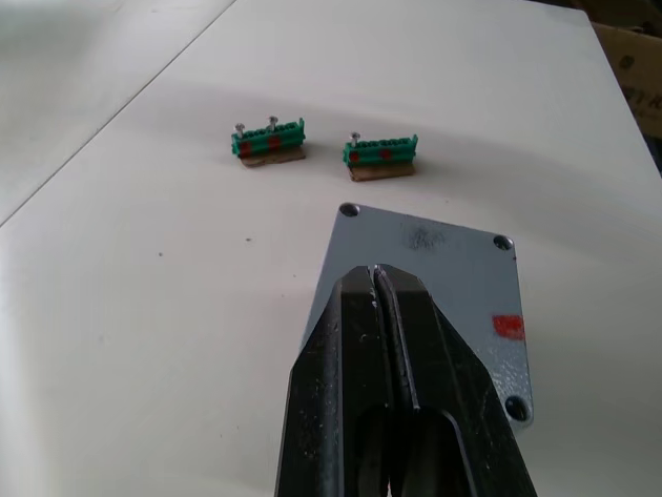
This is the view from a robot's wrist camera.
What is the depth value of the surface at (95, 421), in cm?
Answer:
16.4 cm
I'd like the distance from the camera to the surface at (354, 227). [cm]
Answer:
16.5 cm
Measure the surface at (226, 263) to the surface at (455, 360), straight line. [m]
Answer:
0.171 m
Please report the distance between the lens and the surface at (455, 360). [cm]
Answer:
6.5 cm
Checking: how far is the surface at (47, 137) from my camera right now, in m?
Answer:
0.272 m
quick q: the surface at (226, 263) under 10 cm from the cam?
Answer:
No
